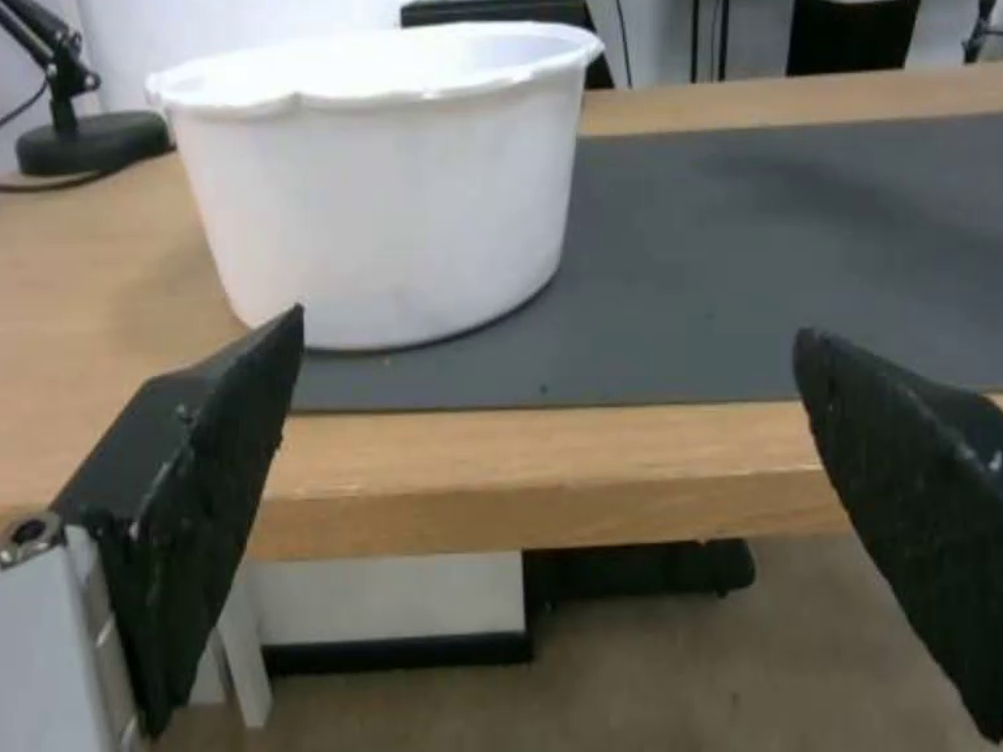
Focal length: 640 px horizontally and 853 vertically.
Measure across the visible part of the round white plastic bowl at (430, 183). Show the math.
True size ≈ 18.1 cm
Edge pixels: (198, 208), (571, 169)
Size in the image = √((571 - 198)² + (208 - 169)²) = 375 px
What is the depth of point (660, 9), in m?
2.834
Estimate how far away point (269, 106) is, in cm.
24.6
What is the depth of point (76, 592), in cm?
7.0
